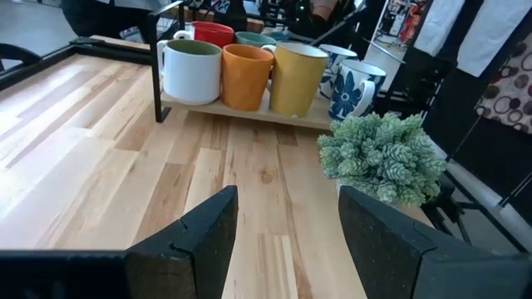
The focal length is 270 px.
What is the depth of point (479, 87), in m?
2.165
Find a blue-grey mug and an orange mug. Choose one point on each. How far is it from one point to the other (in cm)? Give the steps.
Blue-grey mug: at (361, 77), depth ≈ 45.8 cm
Orange mug: at (246, 61), depth ≈ 43.4 cm
Offset in the image plane ≈ 19.5 cm
Depth offset = 45.8 − 43.4 = 2.4 cm
Total distance = √(offset in the image plane² + depth offset²) = √(19.5² + 2.4²) = 19.6 cm
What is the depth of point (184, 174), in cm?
39.4
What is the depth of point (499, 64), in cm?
200.8
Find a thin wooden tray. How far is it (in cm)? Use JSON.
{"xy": [317, 120], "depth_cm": 51.9}
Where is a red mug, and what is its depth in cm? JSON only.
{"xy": [211, 32], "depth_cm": 52.8}
